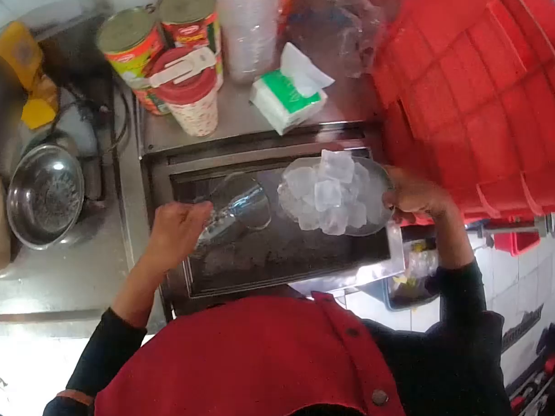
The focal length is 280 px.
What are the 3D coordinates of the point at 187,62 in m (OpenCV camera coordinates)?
(-0.106, -0.189, 0.312)

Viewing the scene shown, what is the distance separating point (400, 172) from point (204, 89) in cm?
29.2

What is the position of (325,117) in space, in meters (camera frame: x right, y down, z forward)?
(0.103, -0.182, 0.548)

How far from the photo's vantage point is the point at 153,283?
0.295 m

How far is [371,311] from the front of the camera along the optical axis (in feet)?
4.692

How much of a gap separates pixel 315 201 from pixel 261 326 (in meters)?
0.196

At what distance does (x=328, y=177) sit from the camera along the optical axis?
378 mm

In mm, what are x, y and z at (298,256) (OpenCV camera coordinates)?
(64, 140, 815)

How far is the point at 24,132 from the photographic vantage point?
0.410 m

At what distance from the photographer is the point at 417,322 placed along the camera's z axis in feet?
4.643

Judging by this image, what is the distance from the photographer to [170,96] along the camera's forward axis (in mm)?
318

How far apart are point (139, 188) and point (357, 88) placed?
0.493 m

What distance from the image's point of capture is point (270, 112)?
0.477m

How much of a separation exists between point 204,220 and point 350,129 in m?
0.402

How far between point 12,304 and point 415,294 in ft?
4.467

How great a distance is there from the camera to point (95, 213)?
466 millimetres

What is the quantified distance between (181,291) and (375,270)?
1.320 feet

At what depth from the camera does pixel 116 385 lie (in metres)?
0.180
